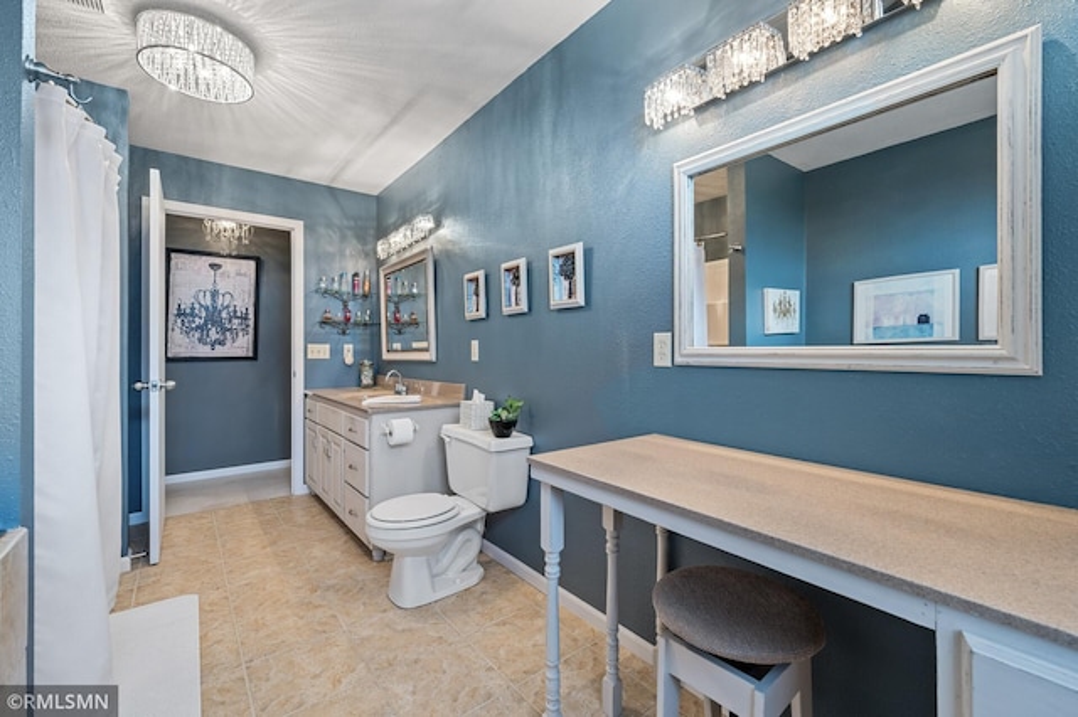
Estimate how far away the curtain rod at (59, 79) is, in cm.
101.6
